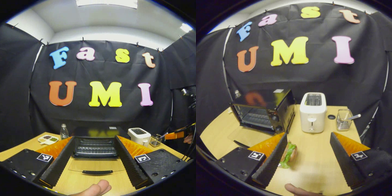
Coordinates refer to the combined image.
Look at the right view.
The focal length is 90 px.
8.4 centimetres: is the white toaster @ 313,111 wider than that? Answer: yep
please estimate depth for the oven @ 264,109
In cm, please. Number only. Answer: 33.5
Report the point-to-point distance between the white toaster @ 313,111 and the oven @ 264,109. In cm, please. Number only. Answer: 20.9
